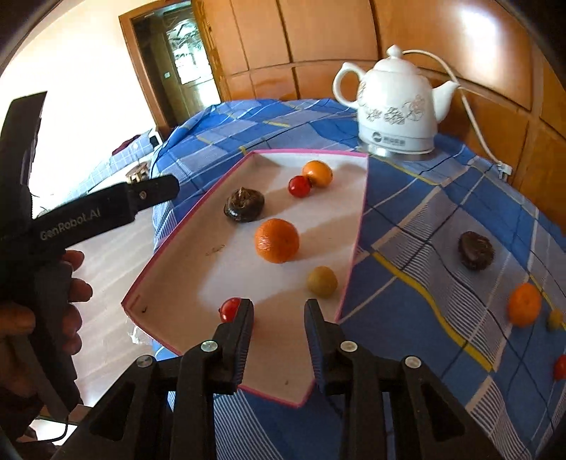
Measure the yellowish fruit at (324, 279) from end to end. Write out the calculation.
Actual size ≈ 2.2 cm
Endpoints: (312, 292), (333, 271)
Apparent size = √((333 − 312)² + (292 − 271)²) = 30 px
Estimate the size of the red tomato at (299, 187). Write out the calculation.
Actual size ≈ 2.7 cm
Endpoints: (299, 175), (299, 197)
Apparent size = 197 − 175 = 22 px
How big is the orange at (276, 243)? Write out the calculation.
Actual size ≈ 3.8 cm
Endpoints: (276, 218), (276, 263)
Apparent size = 263 − 218 = 45 px
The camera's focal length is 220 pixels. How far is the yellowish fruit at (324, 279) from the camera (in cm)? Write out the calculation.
Distance = focal length × actual size / apparent size = 220 × 2.2 / 30 = 16.1 cm
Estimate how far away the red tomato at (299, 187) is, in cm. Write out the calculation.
Distance = focal length × actual size / apparent size = 220 × 2.7 / 22 = 27.0 cm
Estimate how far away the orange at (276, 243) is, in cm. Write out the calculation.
Distance = focal length × actual size / apparent size = 220 × 3.8 / 45 = 18.6 cm
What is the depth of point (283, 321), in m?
0.16
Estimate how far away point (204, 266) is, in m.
0.22
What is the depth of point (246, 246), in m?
0.23
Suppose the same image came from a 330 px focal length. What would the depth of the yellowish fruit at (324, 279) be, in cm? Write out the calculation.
Distance = focal length × actual size / apparent size = 330 × 2.2 / 30 = 24.2 cm
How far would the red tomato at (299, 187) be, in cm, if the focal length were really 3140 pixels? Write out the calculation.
Distance = focal length × actual size / apparent size = 3140 × 2.7 / 22 = 385.4 cm
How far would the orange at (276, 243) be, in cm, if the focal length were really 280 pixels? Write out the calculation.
Distance = focal length × actual size / apparent size = 280 × 3.8 / 45 = 23.6 cm
